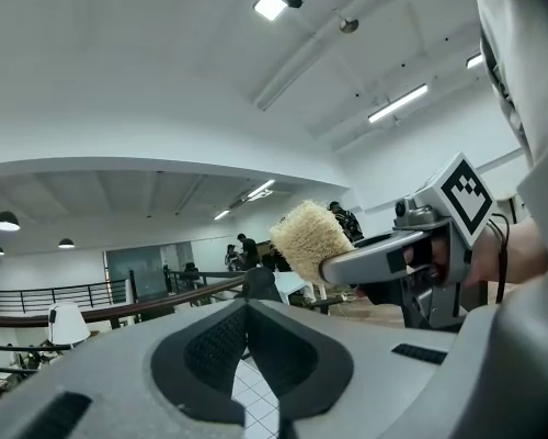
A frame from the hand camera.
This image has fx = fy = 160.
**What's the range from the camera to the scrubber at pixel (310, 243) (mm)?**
Looks like 171 mm.

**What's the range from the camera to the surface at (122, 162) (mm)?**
Looks like 951 mm.

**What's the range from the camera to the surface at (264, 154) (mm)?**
Looks like 2112 mm.

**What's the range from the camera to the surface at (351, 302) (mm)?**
Looks like 2391 mm.

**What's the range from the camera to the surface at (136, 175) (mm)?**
Looks like 2811 mm.

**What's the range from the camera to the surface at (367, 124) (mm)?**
Looks like 3345 mm.

